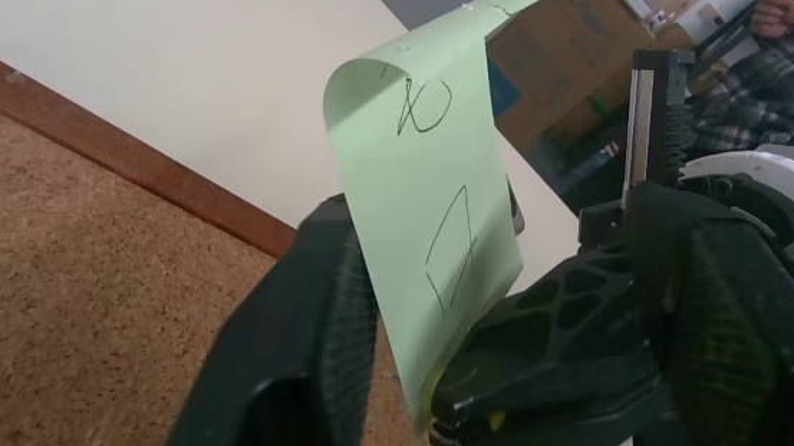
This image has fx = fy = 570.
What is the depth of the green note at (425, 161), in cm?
8.9
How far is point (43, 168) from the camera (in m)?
0.171
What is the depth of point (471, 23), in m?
0.095
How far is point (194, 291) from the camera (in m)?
0.182
